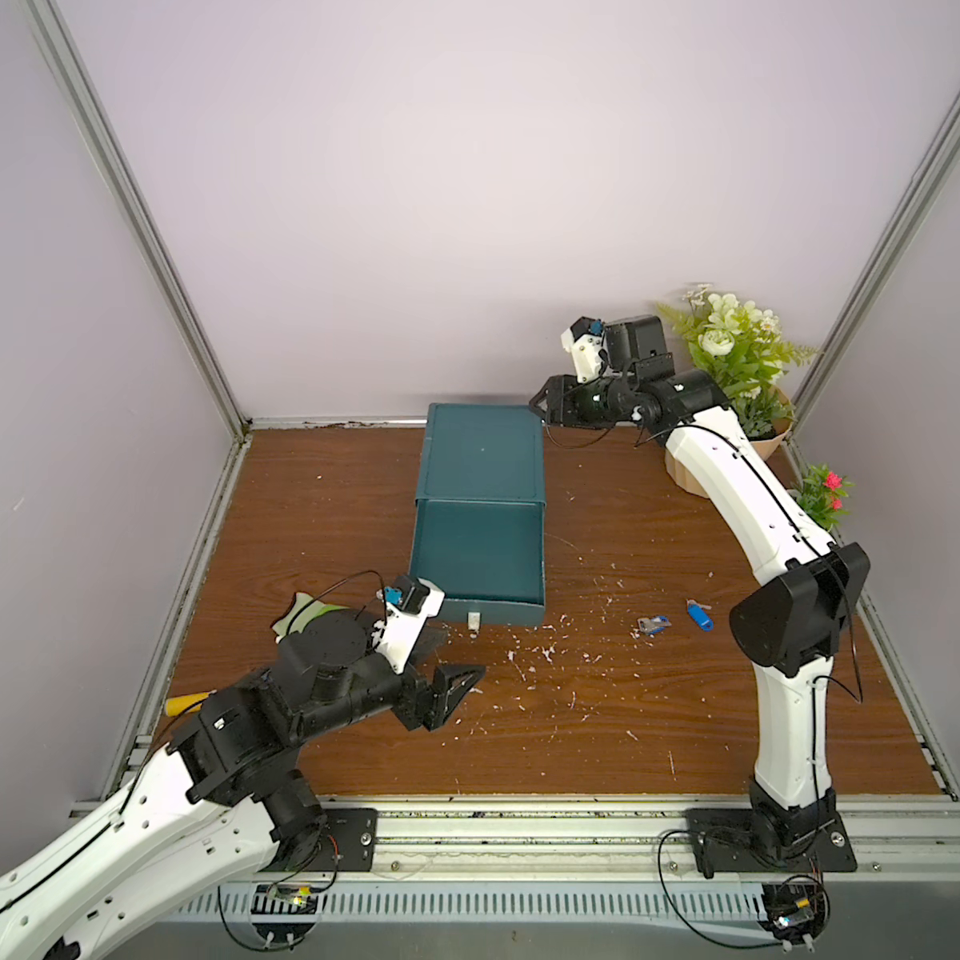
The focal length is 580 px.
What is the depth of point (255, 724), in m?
0.503
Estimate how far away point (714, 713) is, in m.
0.856
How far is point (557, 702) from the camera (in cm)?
86.2
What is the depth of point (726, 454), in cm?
57.9
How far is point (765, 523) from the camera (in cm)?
54.3
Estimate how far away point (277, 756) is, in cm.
49.2
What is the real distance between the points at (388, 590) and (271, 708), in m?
0.145
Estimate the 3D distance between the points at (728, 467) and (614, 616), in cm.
45.0
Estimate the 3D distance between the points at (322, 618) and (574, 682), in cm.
49.9
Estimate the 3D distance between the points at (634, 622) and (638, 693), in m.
0.114
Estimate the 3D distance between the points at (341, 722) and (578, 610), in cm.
50.5
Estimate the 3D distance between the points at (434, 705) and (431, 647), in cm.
11.2
